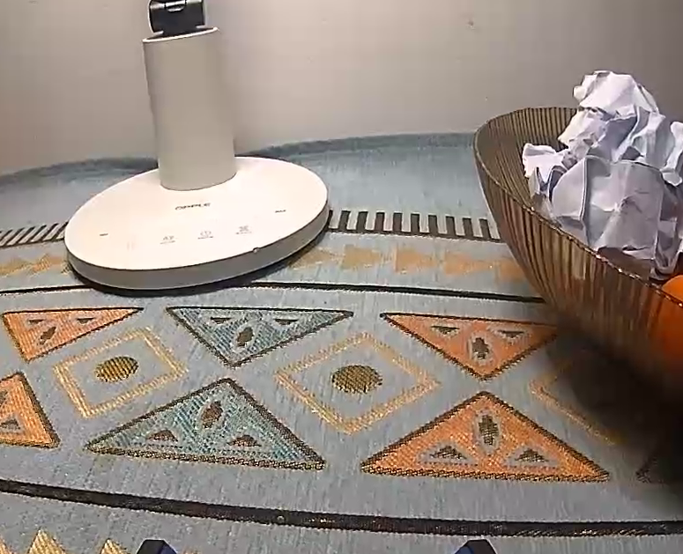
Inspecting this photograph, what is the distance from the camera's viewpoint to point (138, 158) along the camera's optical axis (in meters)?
0.41

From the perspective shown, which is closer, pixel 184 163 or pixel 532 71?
pixel 184 163

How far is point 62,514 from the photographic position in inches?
5.91

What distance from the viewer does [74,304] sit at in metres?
0.26

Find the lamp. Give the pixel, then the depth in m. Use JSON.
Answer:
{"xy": [199, 219], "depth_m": 0.296}

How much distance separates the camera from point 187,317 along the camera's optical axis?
24.4cm

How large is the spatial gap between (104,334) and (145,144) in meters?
0.22

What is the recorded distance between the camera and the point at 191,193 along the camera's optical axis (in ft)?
1.08

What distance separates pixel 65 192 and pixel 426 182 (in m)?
0.28

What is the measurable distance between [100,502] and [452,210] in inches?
10.49

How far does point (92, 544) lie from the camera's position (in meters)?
0.14

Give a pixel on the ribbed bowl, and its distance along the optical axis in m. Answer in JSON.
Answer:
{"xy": [612, 298], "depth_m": 0.150}

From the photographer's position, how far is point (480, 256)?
293 mm

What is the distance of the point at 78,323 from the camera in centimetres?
24.4

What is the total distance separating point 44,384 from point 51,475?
0.05 metres

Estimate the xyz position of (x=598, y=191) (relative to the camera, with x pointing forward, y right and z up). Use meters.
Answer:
(0.163, 0.083, 0.032)

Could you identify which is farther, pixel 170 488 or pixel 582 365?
pixel 582 365

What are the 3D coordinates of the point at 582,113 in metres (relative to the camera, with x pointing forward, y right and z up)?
(0.211, 0.102, 0.075)

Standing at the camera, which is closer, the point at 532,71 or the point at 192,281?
the point at 192,281
